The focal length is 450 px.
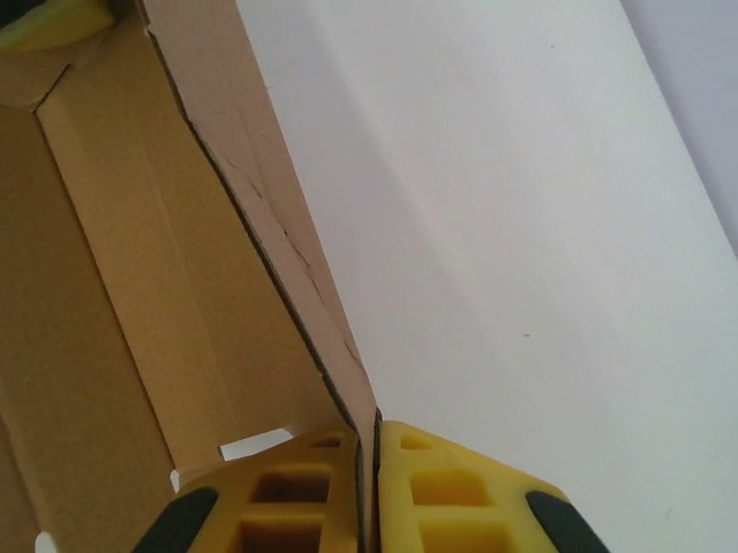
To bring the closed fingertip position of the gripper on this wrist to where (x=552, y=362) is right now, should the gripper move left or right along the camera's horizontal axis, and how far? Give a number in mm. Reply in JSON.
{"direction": "right", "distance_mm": 127}

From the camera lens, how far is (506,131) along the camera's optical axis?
0.319 meters

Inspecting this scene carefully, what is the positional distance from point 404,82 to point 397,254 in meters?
0.111

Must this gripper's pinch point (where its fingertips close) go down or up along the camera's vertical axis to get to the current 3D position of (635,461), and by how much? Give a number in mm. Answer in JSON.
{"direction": "down", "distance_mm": 108}

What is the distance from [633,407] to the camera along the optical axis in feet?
1.148

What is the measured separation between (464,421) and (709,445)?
26.7 centimetres

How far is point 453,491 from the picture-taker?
72 millimetres

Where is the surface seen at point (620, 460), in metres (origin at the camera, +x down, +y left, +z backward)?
(0.140, -0.189, -0.338)

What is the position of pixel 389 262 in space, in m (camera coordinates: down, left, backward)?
(-0.008, -0.010, -0.268)

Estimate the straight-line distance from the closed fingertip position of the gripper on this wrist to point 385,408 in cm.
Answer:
16.9

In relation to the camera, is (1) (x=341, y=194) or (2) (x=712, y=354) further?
(2) (x=712, y=354)

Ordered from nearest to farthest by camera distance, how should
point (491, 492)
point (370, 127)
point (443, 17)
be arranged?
point (491, 492) → point (370, 127) → point (443, 17)

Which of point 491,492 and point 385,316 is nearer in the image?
point 491,492

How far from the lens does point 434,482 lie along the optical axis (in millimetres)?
71

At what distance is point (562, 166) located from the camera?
1.115 feet

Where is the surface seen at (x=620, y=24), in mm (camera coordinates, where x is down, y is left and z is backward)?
(-220, -218, -389)

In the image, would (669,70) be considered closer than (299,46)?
No

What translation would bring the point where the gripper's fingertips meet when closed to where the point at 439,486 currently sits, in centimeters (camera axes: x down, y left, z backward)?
(-0.2, -1.0, 2.2)

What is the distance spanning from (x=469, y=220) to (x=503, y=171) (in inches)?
1.92

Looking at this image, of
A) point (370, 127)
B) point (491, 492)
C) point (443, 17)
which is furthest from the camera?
point (443, 17)

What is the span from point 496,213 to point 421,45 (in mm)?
121

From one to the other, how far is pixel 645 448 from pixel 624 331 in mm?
94

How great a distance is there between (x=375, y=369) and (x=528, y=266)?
0.137 meters

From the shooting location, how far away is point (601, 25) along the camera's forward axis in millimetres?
377

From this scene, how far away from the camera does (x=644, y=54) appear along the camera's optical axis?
0.400 m

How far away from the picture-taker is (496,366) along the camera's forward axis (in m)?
0.295

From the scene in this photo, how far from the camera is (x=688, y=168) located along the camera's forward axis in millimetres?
414
